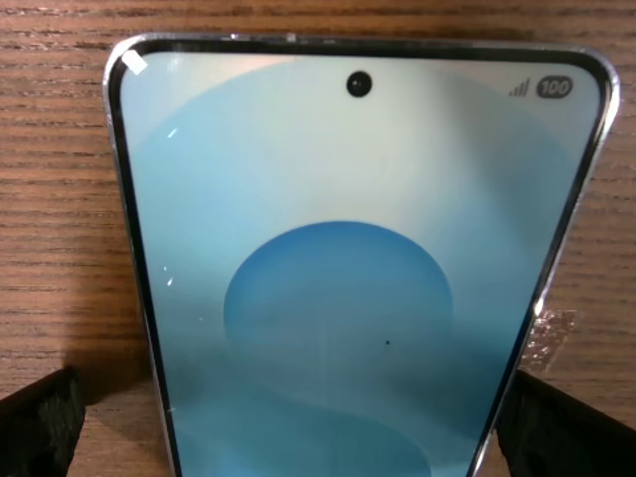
Checking: how far is pixel 549,272 from my camera right now?
Options: 112 millimetres | 76 millimetres
76 millimetres
Checking: how far is pixel 11,225 from my camera right now?
Options: 292 millimetres | 38 millimetres | 147 millimetres | 74 millimetres
74 millimetres
Checking: how far is pixel 583,386 from my camera right now?
Options: 53 millimetres | 101 millimetres
101 millimetres
Checking: how far is pixel 388,149 from my camera right now?
Options: 21 millimetres | 37 millimetres | 63 millimetres
63 millimetres
Checking: how far is pixel 92,213 from my camera right now?
Options: 74 millimetres | 132 millimetres
74 millimetres
Checking: how far is pixel 105,361 from my camera right now?
Options: 9 millimetres | 41 millimetres | 90 millimetres | 19 millimetres
90 millimetres
